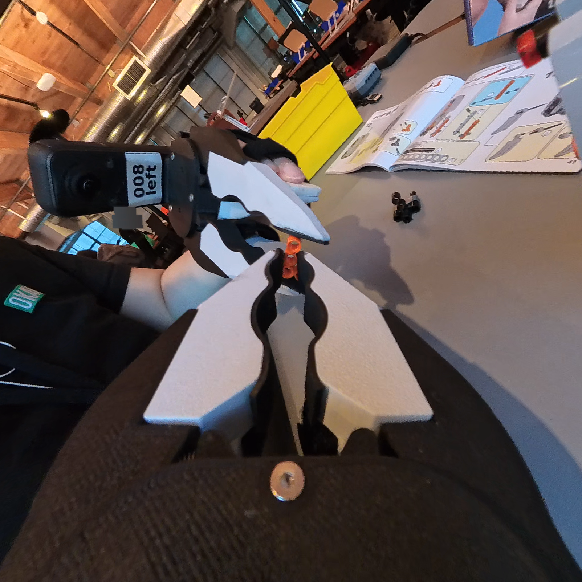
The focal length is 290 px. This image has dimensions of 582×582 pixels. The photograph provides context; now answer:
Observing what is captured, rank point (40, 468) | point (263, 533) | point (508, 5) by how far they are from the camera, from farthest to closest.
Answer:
point (508, 5), point (40, 468), point (263, 533)

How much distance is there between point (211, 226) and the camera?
197mm

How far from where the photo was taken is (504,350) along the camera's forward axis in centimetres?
13.8

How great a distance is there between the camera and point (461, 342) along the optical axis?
0.155 meters

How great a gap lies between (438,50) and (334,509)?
0.588 metres

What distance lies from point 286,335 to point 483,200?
0.193m

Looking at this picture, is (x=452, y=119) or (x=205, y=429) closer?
(x=205, y=429)

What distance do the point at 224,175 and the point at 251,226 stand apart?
0.169 ft

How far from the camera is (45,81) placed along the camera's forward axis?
389.1 centimetres

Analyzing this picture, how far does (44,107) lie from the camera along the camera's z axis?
456.7 centimetres

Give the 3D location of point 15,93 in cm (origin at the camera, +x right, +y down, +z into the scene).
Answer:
(-382.7, -276.0, 395.0)

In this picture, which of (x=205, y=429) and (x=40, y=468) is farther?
(x=40, y=468)

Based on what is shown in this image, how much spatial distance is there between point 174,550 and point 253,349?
43 mm

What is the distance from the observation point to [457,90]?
1.002 feet

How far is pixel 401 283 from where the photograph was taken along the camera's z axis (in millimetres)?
211

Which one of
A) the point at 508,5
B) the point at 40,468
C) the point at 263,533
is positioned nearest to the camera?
the point at 263,533

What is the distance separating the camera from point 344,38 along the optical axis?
9.374ft

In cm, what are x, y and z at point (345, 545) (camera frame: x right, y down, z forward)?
(0.8, 3.7, 4.5)

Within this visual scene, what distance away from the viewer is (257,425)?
0.211 m

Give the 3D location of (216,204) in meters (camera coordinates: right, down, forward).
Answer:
(-0.054, -0.064, 0.211)

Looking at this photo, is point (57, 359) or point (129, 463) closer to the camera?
point (129, 463)

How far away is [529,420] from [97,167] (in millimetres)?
262

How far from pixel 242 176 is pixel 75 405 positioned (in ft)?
0.839
